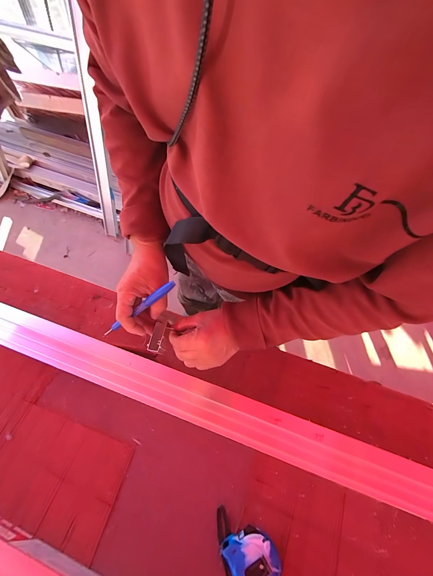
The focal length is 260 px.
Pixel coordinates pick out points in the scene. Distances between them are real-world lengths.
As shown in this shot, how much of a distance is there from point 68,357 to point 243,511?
40.5 centimetres

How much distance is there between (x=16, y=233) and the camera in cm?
159.3

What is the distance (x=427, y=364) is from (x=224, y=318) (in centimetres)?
129.9

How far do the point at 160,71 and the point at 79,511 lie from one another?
0.573m

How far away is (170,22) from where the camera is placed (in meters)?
0.169

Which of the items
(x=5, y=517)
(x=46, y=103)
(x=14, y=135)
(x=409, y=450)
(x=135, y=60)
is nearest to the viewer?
(x=135, y=60)

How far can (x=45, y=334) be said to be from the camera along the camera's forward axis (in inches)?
20.94

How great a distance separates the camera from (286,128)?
172 millimetres

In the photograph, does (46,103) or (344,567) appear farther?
(46,103)

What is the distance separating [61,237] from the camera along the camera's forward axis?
5.222 feet

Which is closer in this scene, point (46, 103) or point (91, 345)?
point (91, 345)

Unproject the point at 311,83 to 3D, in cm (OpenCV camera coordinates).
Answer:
(5.4, -11.7, 15.1)

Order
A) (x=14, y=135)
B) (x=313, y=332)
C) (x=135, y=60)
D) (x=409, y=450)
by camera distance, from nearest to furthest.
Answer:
1. (x=135, y=60)
2. (x=313, y=332)
3. (x=409, y=450)
4. (x=14, y=135)

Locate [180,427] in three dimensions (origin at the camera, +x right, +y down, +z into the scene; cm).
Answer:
(-6.4, 24.7, 46.8)

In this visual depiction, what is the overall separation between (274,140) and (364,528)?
54.5 cm

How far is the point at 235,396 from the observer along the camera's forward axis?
0.482m

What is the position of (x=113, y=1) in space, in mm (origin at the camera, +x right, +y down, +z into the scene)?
(-73, -205, 190)

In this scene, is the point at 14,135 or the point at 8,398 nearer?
the point at 8,398

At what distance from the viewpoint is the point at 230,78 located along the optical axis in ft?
0.567

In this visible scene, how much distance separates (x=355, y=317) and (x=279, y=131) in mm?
232

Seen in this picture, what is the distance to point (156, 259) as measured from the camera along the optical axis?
40.1 cm

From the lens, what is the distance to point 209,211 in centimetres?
25.4

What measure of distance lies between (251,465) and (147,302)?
0.322 meters
